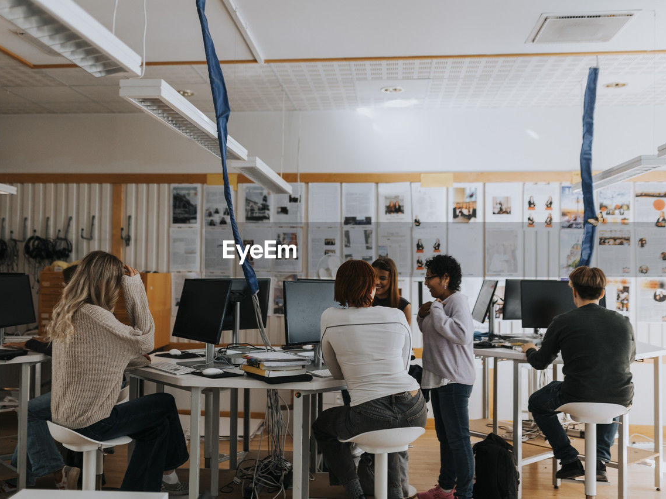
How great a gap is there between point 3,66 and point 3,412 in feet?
10.6

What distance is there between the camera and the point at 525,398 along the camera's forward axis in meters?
5.42

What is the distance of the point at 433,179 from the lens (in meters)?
5.59

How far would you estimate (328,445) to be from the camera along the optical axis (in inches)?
115

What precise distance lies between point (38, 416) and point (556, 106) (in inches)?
204

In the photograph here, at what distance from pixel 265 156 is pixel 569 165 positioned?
305 cm

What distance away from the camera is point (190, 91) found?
503cm

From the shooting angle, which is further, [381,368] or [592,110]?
[592,110]

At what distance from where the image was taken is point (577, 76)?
4.70 meters

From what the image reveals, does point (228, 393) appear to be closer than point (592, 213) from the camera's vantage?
No

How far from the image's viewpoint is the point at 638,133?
5509mm

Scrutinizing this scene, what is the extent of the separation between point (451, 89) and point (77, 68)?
3203 millimetres

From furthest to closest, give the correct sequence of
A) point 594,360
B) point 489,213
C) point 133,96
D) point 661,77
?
point 489,213
point 661,77
point 594,360
point 133,96

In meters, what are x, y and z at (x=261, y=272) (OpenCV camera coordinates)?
(-0.74, 0.24, 5.70)

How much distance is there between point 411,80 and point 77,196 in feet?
12.0

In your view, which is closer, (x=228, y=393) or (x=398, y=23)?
(x=398, y=23)

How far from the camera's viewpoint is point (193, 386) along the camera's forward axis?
9.55 feet

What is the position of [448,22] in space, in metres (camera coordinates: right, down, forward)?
(0.75, -1.48, 3.63)

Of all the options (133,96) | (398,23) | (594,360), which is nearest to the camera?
(133,96)

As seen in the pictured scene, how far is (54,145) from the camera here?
19.1 feet

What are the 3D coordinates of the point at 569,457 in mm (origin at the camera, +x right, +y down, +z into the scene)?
(1422, 1251, 3366)

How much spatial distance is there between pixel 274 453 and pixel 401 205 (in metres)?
2.80

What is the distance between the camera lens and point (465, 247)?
18.3 feet
